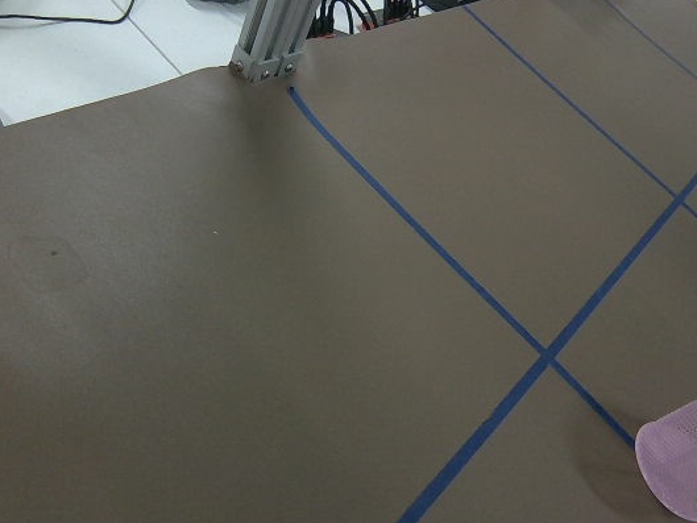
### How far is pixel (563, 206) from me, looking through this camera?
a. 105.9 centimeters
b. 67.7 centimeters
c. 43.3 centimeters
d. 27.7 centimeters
b

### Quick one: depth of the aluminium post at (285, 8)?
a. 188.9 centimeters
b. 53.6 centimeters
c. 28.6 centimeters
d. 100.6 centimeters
b

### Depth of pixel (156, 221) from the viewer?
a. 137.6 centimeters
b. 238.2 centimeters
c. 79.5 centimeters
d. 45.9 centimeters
d

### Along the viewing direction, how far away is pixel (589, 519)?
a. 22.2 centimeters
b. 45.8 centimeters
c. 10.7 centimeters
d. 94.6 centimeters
b

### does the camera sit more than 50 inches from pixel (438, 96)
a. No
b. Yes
a

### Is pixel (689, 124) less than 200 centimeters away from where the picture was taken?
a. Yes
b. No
a

